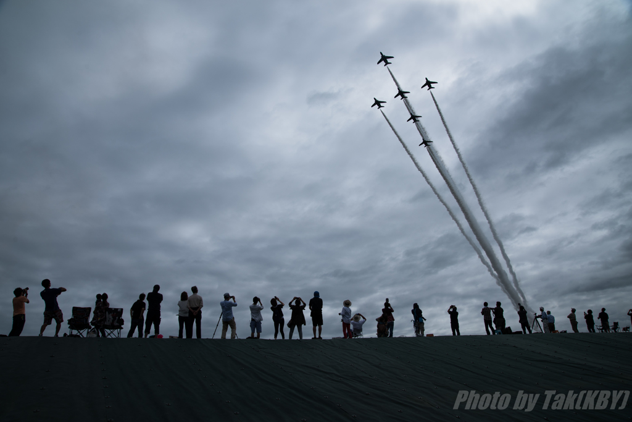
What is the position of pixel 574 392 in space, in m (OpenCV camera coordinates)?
(7.24, 5.07, 10.66)

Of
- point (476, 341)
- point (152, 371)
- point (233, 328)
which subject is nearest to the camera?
point (152, 371)

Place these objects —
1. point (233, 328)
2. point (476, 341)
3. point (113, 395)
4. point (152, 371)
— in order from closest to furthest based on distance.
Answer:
point (113, 395)
point (152, 371)
point (233, 328)
point (476, 341)

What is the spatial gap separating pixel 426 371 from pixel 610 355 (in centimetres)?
959

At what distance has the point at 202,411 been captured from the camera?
7168 millimetres

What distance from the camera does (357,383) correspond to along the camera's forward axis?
966 centimetres

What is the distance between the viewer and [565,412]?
9352 mm

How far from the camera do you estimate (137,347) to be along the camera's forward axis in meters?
9.97

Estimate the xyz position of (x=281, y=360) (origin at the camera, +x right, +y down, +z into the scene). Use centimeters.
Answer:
(-97, 416, 1062)

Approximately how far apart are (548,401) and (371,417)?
5461 mm

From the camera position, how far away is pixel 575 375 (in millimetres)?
12234

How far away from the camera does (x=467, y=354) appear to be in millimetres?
13664

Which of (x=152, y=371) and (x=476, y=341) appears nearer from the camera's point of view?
(x=152, y=371)

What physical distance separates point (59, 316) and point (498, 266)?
39.9 meters

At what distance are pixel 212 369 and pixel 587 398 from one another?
32.8 ft

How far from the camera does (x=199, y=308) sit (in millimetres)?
12078

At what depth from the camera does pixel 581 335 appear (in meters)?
18.9

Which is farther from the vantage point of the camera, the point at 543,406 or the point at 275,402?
the point at 543,406

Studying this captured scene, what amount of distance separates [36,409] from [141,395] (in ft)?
5.55

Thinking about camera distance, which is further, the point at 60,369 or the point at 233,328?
the point at 233,328

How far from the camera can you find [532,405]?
9.63 metres

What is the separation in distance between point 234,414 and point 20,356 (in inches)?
202

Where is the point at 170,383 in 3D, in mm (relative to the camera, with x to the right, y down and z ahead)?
(-3129, 3691, 8180)
